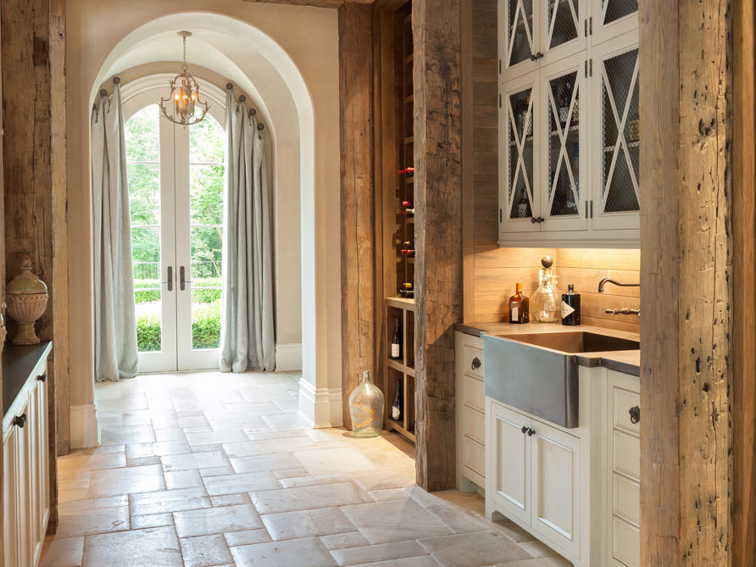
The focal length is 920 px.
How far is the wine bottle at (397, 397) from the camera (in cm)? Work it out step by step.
Edge pixels: (398, 378), (398, 421)
Actual size ≈ 27.3 cm
Size in pixels = 421 - 378 = 43 px
Depth = focal length · actual size / size in pixels = 920 · 27.3 / 43 = 584.1 cm
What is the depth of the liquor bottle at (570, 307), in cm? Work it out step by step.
Edge pixels: (570, 283), (571, 325)
Actual size ≈ 19.9 cm
Size in pixels = √((571 - 570)² + (325 - 283)²) = 42 px
Depth = focal length · actual size / size in pixels = 920 · 19.9 / 42 = 435.9 cm
